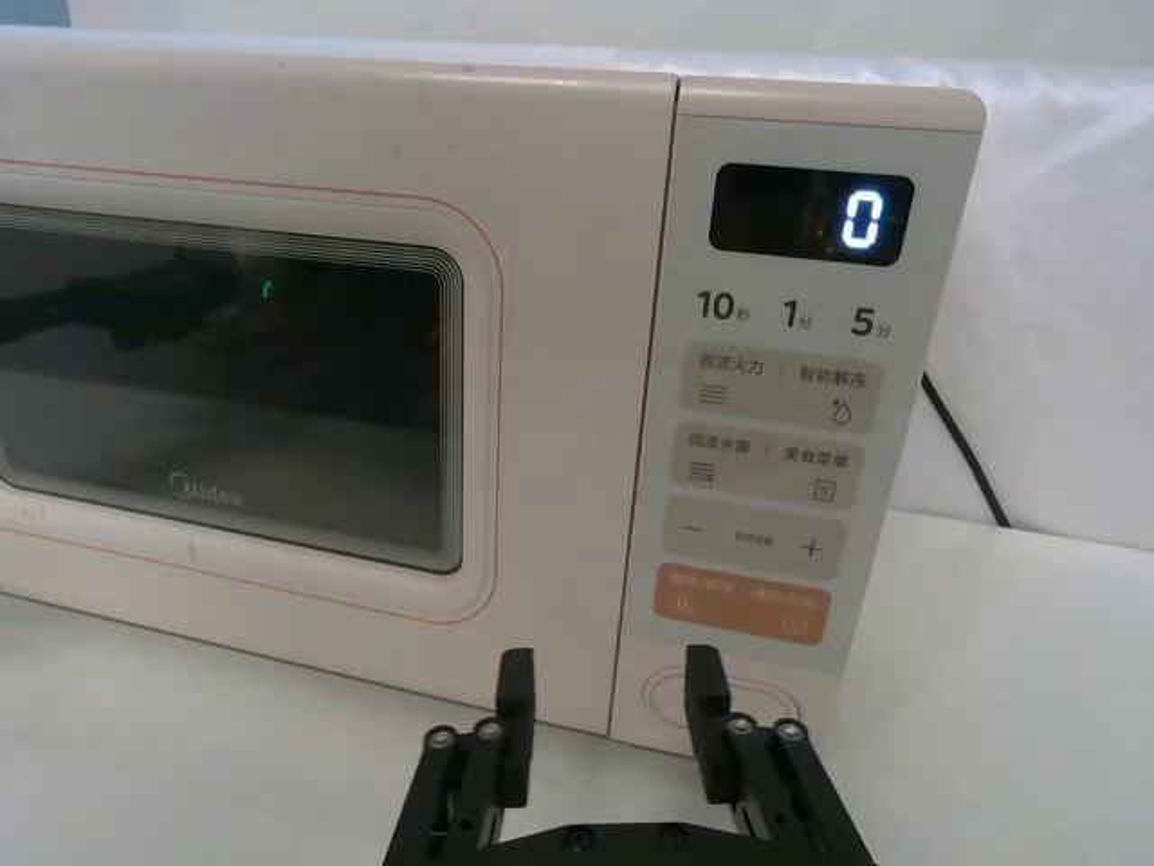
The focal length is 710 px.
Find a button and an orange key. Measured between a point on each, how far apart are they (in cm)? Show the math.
Button: at (767, 704), depth: about 25.5 cm
Orange key: at (747, 608), depth: about 24.3 cm
Difference in the image plane: about 3.9 cm
Depth difference = 25.5 - 24.3 = 1.2 cm
Straight-line distance = sqrt(difference in the image plane^2 + depth difference^2) = sqrt(3.9^2 + 1.2^2) = 4.1 cm
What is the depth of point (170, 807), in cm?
25.6
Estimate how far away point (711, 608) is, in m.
0.246
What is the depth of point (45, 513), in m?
0.314
